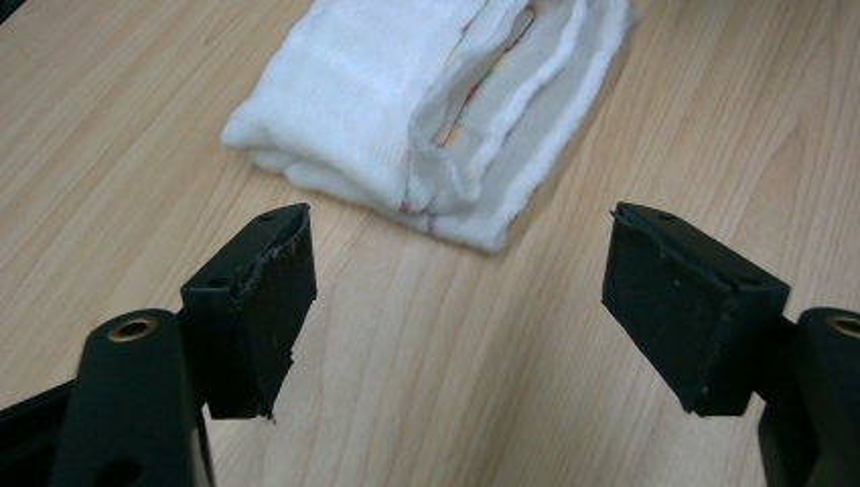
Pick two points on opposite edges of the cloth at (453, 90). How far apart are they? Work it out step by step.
Physical size ≈ 13.1 cm
Edge pixels: (293, 32), (571, 133)
Size in pixels = √((571 - 293)² + (133 - 32)²) = 296 px
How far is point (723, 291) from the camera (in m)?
0.068
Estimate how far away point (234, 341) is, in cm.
7.0
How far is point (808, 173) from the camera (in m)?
0.162
